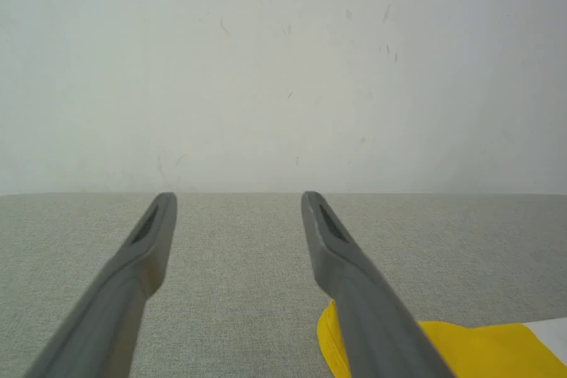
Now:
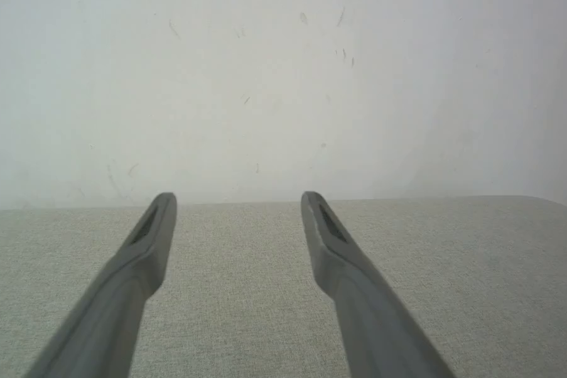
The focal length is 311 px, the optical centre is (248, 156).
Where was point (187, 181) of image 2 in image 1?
[229, 172]
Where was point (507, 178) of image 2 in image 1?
[549, 179]
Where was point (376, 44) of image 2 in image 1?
[419, 41]
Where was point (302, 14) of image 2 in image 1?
[346, 12]
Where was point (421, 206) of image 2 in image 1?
[462, 201]
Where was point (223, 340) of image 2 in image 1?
[281, 308]
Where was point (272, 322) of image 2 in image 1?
[325, 296]
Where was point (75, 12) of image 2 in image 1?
[135, 12]
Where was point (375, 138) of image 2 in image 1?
[415, 134]
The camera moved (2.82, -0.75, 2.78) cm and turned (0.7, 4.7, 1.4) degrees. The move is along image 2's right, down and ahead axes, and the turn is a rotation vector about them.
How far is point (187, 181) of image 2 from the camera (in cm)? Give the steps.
Same point in image 1: (229, 172)
Lens distortion: small
Without the rotation = (229, 172) rotated by (-0.7, -4.7, -1.4) degrees = (204, 177)
Disparity in x = 204 − 187 = 17 px
Pixels from centre = 204 − 248 = -44 px
Depth = (focal length × move right − pixels from centre × move ahead) / disparity = (311 × 2.82 − (-44) × 2.78) / 17 = (877.02 − (-122.32)) / 17 = 999.34 / 17 = 58.8 cm
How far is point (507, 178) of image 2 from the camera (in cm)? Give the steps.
Same point in image 1: (549, 179)
Lens distortion: too large to triangulate
Depth ≈ 70.5 cm
